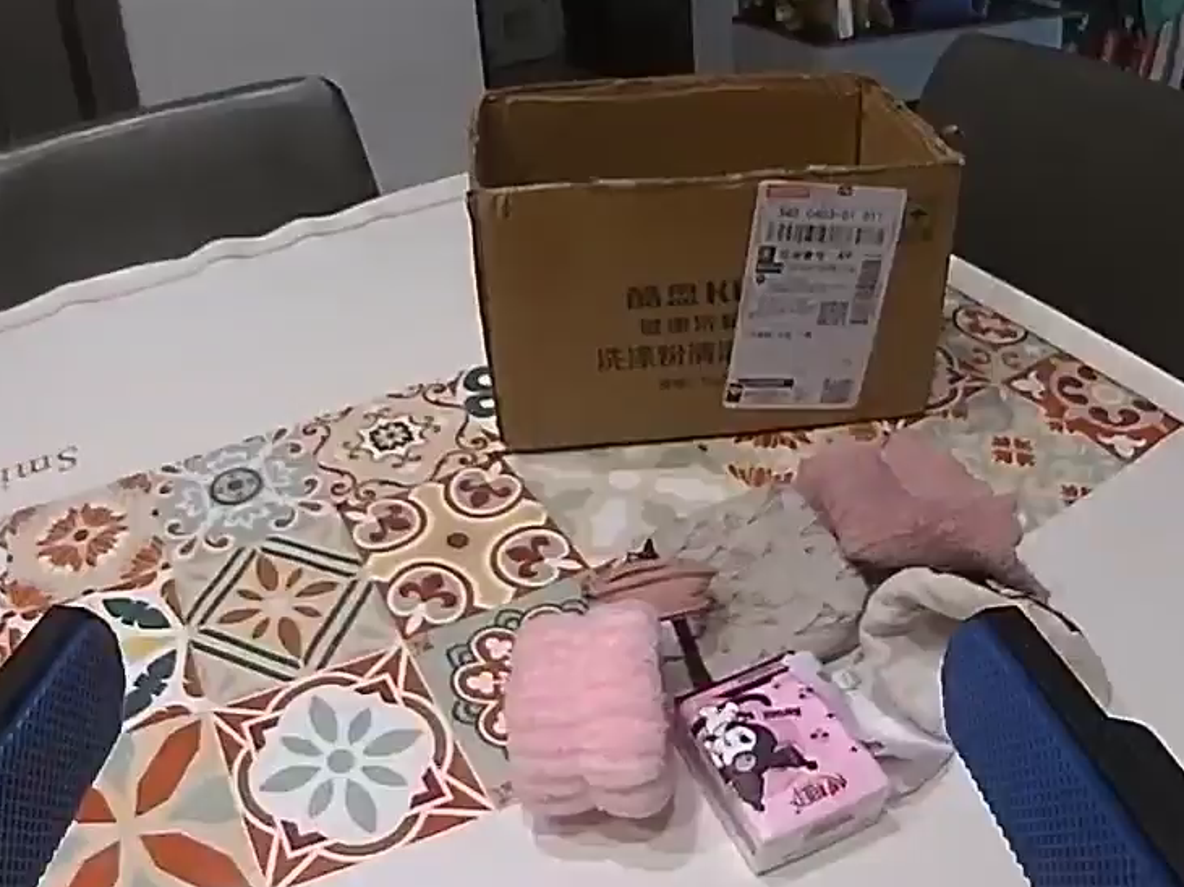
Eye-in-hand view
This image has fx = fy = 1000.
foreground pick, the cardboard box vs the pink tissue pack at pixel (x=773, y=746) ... The pink tissue pack
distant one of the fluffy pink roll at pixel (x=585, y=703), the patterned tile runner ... The patterned tile runner
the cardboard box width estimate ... 227 millimetres
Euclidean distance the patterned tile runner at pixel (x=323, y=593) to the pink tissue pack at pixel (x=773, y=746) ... 217 millimetres
